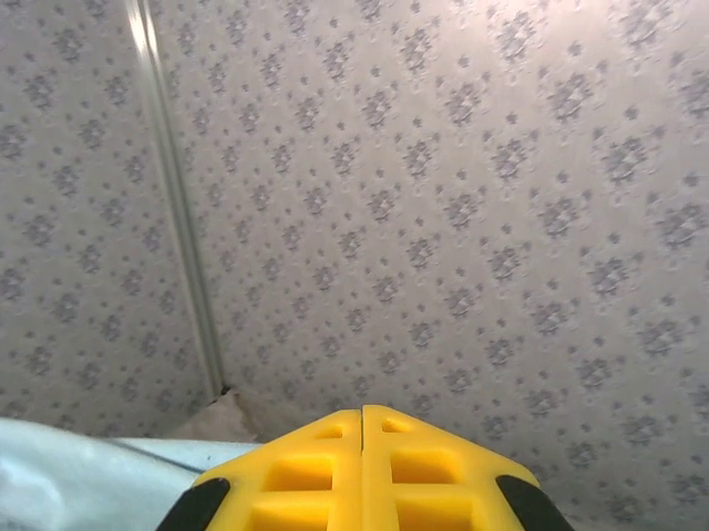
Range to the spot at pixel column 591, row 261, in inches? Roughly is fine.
19 in

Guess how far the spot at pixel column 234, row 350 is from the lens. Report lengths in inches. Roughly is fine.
36 in

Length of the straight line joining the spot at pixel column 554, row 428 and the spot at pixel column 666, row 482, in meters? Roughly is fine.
0.13 m

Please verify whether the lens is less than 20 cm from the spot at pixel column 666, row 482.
No

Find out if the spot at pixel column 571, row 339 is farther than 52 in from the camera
No

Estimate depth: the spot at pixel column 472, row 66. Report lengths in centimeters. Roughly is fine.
49 cm

